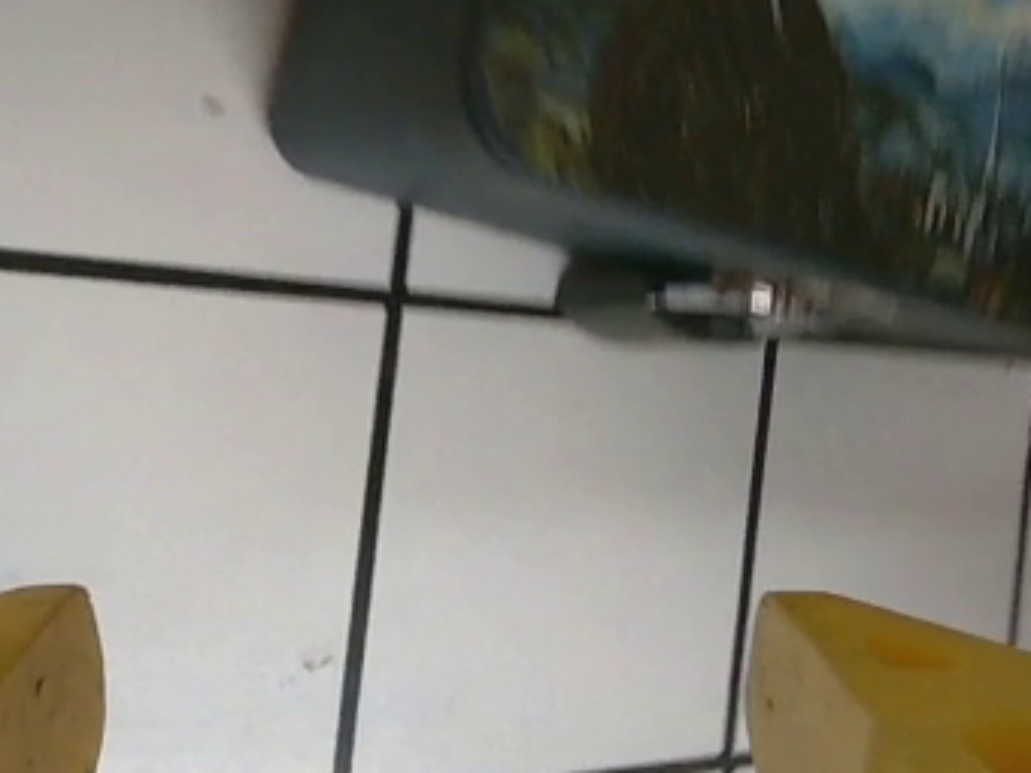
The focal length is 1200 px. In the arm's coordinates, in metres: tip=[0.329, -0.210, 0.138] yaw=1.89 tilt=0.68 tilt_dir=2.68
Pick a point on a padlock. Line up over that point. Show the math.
Padlock: pixel (668, 295)
Spot straight below the gripper: (51, 414)
Gap right in the image: about 0.106 m
Gap up in the image: about 0.020 m
Image right, in the arm's axes = (cos(yaw), sin(yaw)) = (cos(1.89), sin(1.89)) = (-0.314, 0.949)
Image up, in the arm's axes = (-sin(yaw), cos(yaw)) = (-0.949, -0.314)
Move = gap right * image right + gap up * image up = 0.106 * (-0.314, 0.949) + 0.020 * (-0.949, -0.314) = (-0.052, 0.094) m
Target = tip + move = (0.329, -0.210) + (-0.052, 0.094) = (0.277, -0.116) m
Distance to move = sqrt((-0.052)^2 + 0.094^2) = 0.107 m
Lined up before moving (within 0.02 m)? 0.107 >= 0.02, so no
